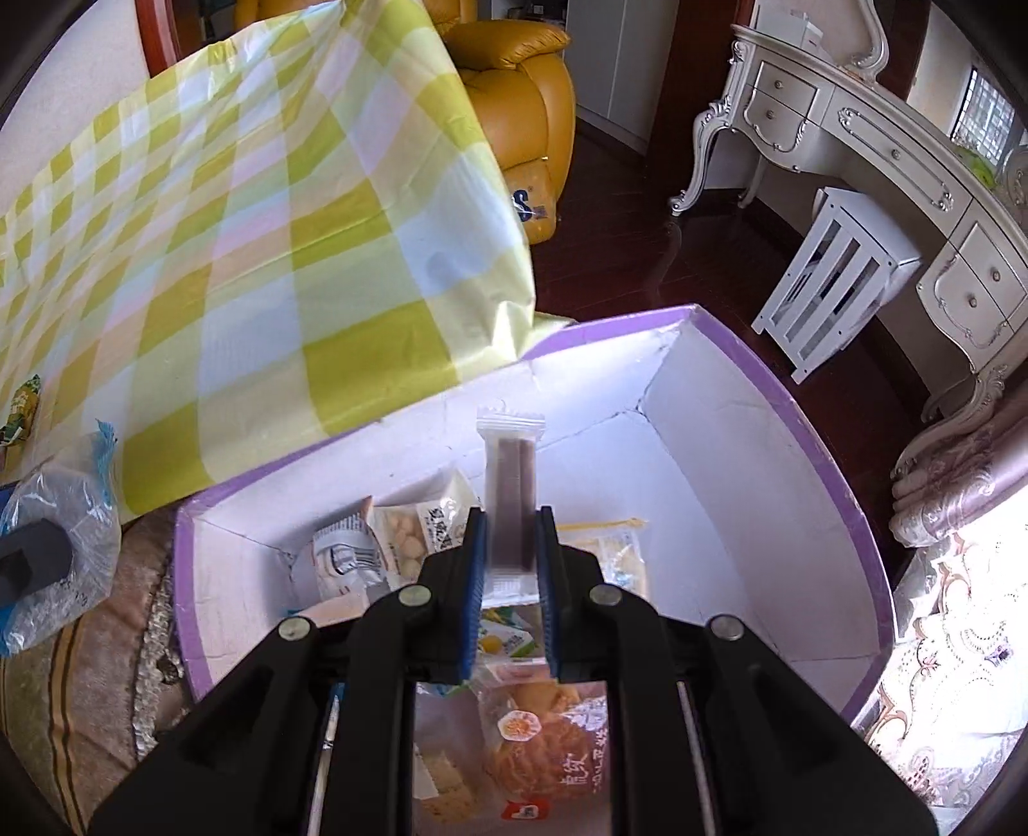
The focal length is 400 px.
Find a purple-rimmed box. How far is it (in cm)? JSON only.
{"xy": [759, 514], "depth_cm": 21.2}
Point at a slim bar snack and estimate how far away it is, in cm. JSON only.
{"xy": [511, 507], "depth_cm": 12.3}
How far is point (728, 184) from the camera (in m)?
1.217
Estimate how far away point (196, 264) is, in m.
0.179
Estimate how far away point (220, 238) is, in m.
0.190
